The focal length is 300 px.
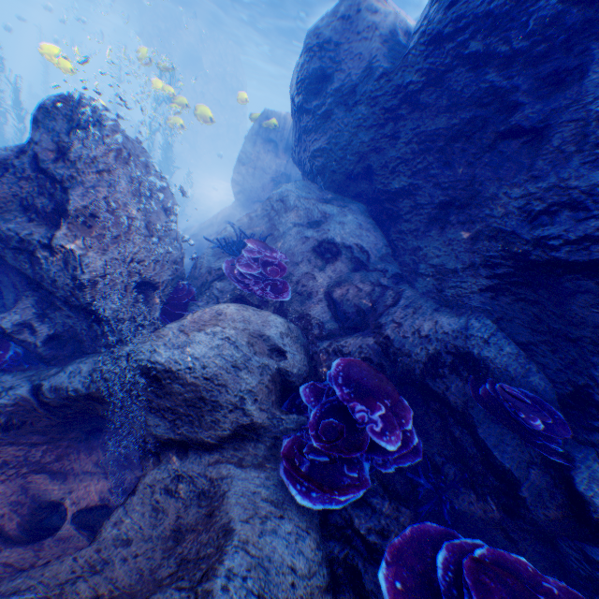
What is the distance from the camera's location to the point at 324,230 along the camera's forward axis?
19.9ft

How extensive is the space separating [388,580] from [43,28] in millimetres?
124831

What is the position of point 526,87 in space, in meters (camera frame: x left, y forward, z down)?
(-2.76, 3.64, -2.58)

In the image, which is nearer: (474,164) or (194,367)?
(194,367)

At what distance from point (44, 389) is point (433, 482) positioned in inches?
176

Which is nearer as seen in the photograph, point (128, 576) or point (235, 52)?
point (128, 576)

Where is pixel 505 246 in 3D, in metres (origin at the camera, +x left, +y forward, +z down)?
(-2.52, 3.66, -0.65)

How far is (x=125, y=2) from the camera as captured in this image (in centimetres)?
2930

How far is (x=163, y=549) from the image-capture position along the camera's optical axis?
2.65 metres

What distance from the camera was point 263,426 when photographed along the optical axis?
3355 mm

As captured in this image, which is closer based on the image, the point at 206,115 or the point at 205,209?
the point at 206,115

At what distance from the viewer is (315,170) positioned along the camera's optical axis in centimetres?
662

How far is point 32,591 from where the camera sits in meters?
2.19

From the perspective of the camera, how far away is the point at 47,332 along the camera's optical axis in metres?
4.05

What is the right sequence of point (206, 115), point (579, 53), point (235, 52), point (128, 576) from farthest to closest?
point (235, 52) > point (206, 115) > point (579, 53) > point (128, 576)

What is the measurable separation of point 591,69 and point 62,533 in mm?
7795

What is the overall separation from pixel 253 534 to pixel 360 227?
509 centimetres

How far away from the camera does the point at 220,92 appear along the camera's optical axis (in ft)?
103

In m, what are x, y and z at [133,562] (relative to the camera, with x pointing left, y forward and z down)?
(1.40, 2.53, 2.22)

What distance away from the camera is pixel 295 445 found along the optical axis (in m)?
3.27

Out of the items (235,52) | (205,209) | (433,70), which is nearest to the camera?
(433,70)

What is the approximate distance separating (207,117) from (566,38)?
36.9 feet

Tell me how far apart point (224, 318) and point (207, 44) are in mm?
36926
